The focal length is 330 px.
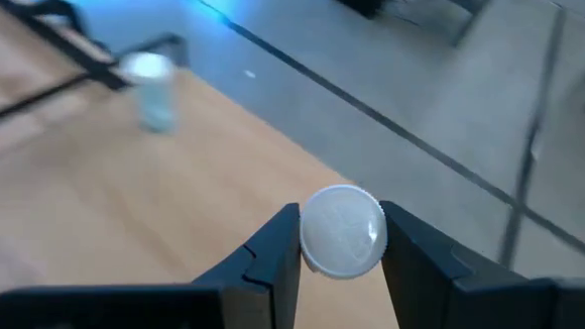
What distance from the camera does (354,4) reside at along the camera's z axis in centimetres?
254.1

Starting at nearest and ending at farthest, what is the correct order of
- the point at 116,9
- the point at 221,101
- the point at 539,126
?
the point at 221,101 < the point at 116,9 < the point at 539,126

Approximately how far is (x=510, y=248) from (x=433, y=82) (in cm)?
120.9

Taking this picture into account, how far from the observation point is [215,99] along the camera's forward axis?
313mm

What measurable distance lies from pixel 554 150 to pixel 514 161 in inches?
16.83

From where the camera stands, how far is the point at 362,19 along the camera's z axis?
2.505m

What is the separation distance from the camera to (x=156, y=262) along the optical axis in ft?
0.711

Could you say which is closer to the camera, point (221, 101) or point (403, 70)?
point (221, 101)

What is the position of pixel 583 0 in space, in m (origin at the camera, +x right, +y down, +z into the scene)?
(3.485, -1.966, 3.655)

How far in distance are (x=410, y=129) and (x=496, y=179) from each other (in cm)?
56.4

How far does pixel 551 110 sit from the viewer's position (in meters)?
2.353

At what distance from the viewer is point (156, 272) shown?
0.213 metres

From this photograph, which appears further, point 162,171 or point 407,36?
point 407,36

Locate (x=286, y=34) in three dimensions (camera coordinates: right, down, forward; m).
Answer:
(-0.034, -0.868, 2.175)

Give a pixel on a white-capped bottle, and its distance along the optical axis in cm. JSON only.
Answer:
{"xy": [343, 231], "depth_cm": 9.1}

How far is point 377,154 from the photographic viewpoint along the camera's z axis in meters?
1.714

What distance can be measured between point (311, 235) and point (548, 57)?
3.777 meters

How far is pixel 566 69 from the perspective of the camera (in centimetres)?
280.4
